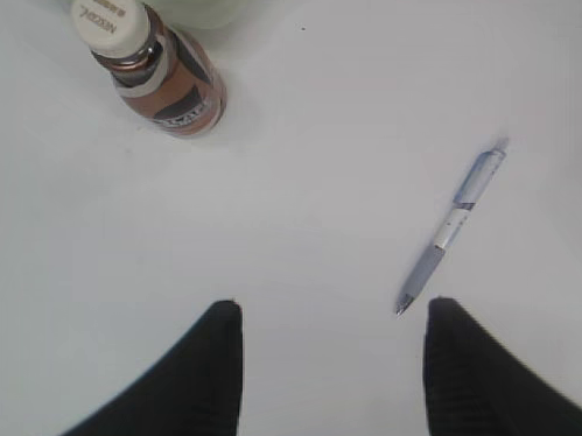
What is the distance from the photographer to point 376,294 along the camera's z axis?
41.3cm

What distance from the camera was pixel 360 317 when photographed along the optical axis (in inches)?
16.27

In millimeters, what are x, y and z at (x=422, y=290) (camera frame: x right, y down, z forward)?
(95, 52, 411)

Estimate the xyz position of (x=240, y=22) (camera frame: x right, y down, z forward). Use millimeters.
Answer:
(-37, -146, 426)

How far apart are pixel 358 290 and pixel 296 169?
0.324 ft

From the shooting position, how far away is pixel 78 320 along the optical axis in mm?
426

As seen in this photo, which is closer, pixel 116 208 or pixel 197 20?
pixel 197 20

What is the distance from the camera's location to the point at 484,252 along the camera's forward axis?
40.9 centimetres

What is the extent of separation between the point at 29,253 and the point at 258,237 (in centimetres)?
16.4

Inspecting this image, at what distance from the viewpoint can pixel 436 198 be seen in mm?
413

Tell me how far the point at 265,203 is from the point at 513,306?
0.193 metres

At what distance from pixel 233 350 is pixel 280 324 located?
0.310m

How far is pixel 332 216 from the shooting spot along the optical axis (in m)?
0.417

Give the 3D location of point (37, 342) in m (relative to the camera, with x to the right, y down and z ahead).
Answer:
(-0.179, 0.088, 0.427)

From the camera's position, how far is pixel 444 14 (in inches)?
16.42

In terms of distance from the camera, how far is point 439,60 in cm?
41.6

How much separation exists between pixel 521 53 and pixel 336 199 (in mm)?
175

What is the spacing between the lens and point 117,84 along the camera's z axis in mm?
320

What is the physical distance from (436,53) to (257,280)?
8.40 inches
